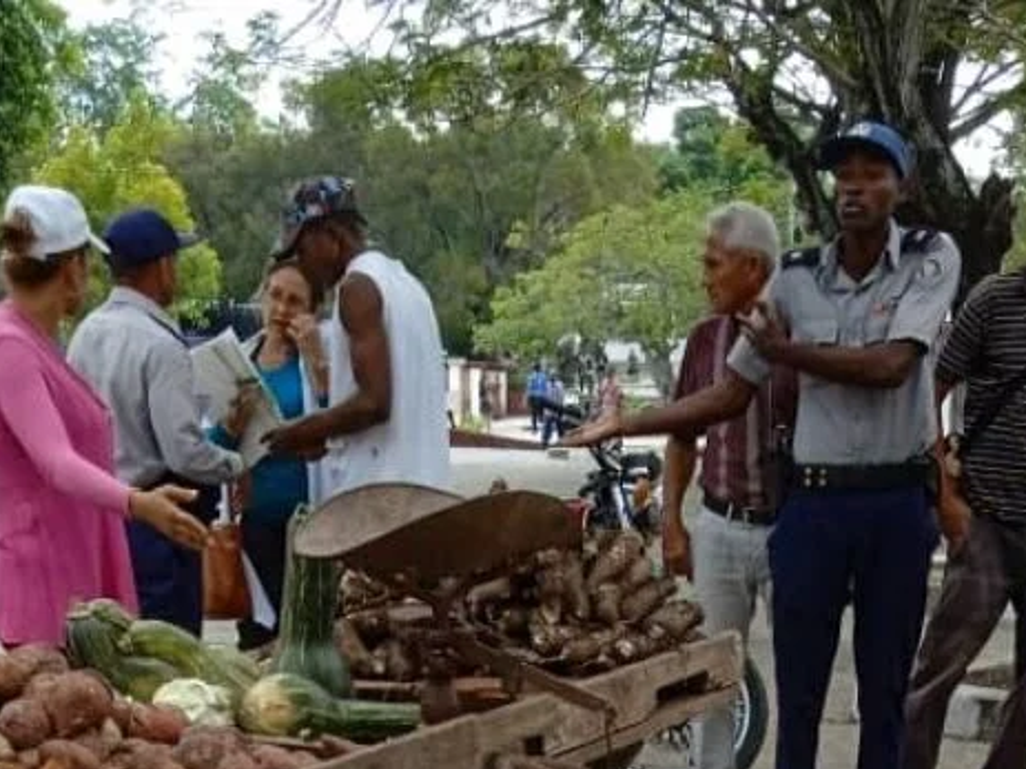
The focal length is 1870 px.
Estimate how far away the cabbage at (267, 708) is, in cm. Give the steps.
Endpoints: (238, 713), (302, 713)
Actual size ≈ 11.0 cm
Size in the image = 302 - 238 = 64 px
Distance from the camera = focal length · actual size / size in the image = 1870 · 11.0 / 64 = 321.4 cm
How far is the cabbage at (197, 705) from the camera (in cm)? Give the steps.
Endpoints: (153, 693), (234, 722)
Actual size ≈ 14.8 cm
Size in the image = √((234 - 153)² + (722 - 693)²) = 86 px
Distance from the camera = focal length · actual size / size in the image = 1870 · 14.8 / 86 = 321.8 cm
